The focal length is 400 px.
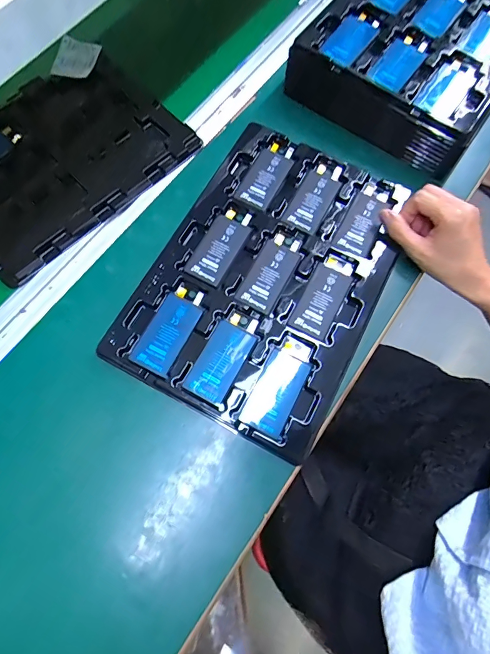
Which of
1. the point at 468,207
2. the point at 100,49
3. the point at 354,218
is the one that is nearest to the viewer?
the point at 468,207

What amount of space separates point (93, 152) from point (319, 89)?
0.279 meters

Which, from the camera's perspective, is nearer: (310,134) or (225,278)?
(225,278)

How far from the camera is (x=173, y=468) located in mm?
373

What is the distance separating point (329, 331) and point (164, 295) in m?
0.176

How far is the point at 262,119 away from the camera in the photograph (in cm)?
49.5

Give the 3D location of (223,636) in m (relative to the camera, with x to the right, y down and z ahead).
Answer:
(-0.044, 0.639, 0.825)

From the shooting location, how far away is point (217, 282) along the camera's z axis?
0.426m

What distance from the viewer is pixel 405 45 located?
0.456m

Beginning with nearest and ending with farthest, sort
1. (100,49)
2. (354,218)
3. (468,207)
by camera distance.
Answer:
(468,207)
(354,218)
(100,49)

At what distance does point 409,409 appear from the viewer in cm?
47.5

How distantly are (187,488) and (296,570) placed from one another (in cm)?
23.8

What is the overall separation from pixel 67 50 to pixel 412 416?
62.9 centimetres

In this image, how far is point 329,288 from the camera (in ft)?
1.402

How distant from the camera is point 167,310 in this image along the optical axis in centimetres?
41.5

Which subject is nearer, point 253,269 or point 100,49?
point 253,269

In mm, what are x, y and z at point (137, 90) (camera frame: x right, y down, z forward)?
(-133, -294, 497)

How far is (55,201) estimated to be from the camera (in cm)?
45.7

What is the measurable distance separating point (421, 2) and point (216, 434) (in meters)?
0.508

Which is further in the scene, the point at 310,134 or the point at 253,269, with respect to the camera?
the point at 310,134

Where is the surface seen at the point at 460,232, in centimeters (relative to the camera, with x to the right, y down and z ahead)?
(21.2, -9.3, 39.2)

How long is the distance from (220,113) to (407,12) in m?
0.236

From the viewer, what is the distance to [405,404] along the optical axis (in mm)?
474
